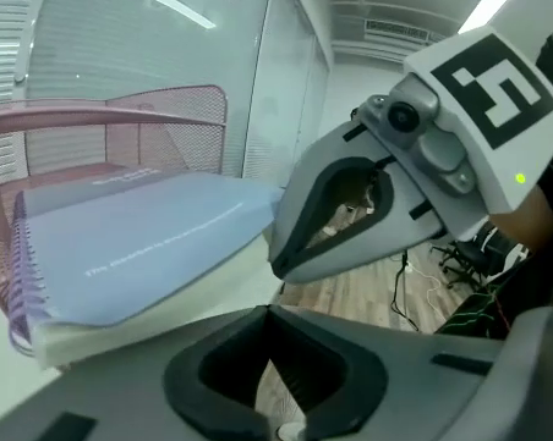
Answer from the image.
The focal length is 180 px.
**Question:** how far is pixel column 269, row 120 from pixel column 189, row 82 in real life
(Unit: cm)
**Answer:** 75.8 cm

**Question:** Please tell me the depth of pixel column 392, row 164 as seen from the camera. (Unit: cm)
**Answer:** 10.2 cm

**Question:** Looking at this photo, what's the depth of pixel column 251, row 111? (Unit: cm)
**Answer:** 102.0 cm

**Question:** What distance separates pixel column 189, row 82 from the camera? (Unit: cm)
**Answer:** 57.7 cm

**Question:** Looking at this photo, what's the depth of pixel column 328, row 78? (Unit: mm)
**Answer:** 2344 mm

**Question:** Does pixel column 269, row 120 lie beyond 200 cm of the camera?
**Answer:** no

